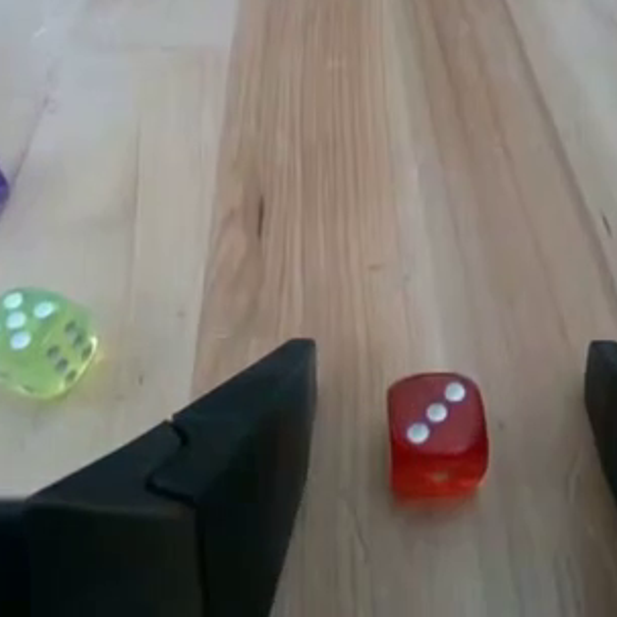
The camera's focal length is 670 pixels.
Q: Depth reading at the yellow-green die near (33, 343) in centimetres? A rough figure will do.
A: roughly 10 centimetres
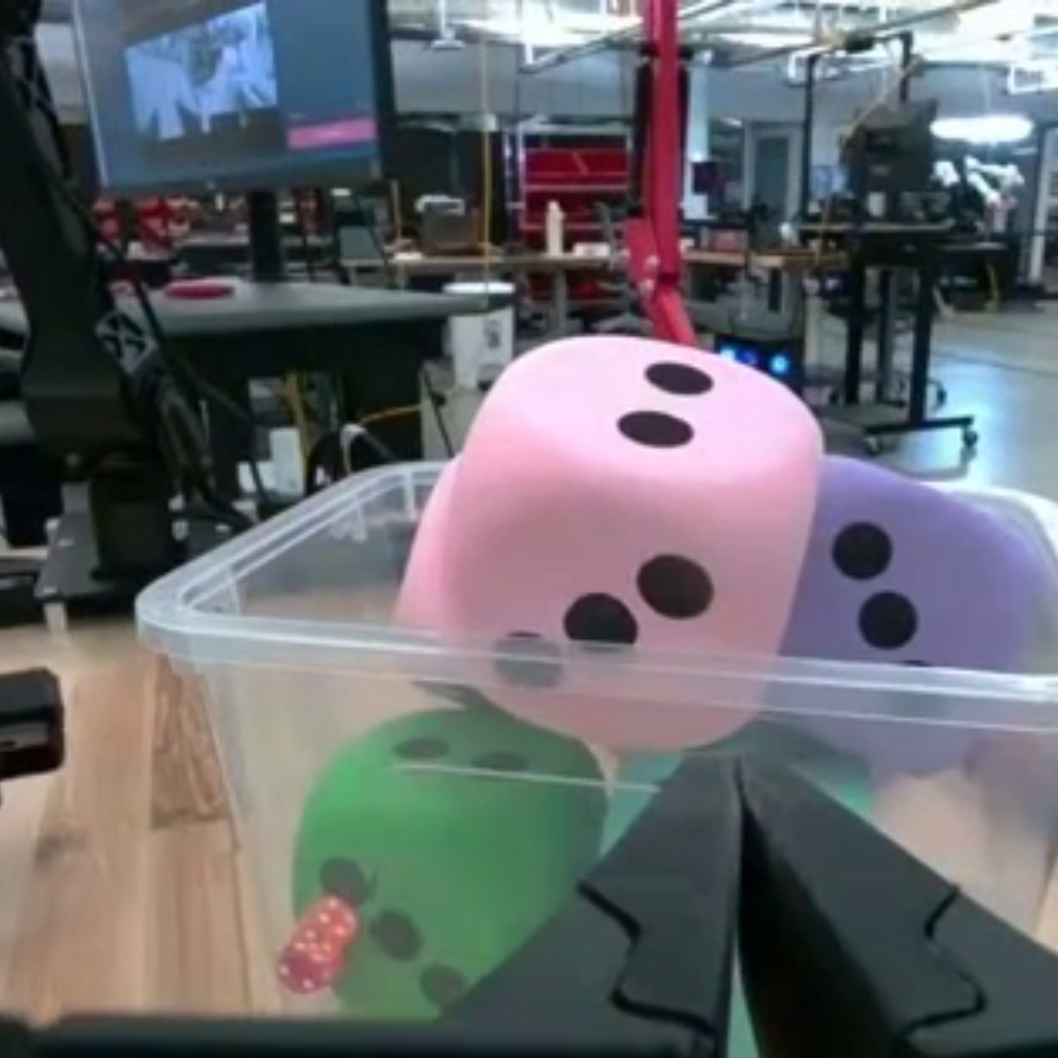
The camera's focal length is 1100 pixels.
Q: Depth reading at the pink die near (638, 470) in centimetres? A rough figure will do.
A: roughly 24 centimetres
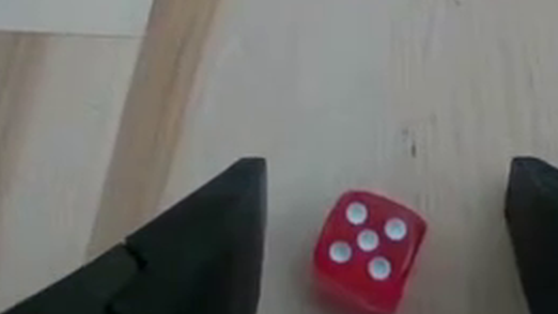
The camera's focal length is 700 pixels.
Q: Depth reading at the pink-red die in centimetres? A rough figure will do.
A: roughly 10 centimetres
